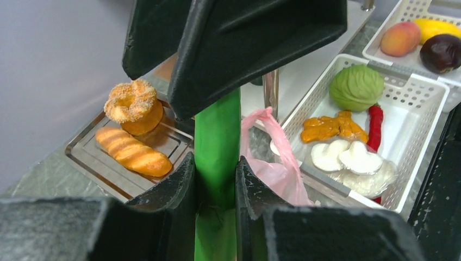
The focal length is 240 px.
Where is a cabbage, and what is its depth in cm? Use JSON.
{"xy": [357, 82], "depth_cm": 44.6}
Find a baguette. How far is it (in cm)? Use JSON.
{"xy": [144, 160], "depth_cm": 48.7}
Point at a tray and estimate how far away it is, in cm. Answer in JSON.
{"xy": [170, 138], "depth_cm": 55.1}
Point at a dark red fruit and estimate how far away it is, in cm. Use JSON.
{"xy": [441, 50], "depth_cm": 51.0}
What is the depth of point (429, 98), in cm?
45.1
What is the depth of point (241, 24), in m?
0.088
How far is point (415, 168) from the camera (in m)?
0.346
